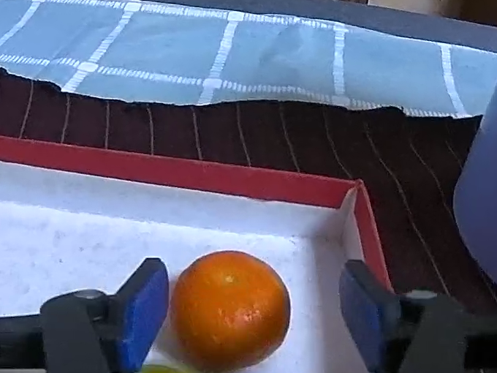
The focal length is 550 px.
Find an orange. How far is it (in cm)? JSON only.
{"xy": [229, 301], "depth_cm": 17.4}
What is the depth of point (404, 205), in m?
0.277
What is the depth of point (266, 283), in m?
0.180
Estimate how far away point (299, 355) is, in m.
0.193
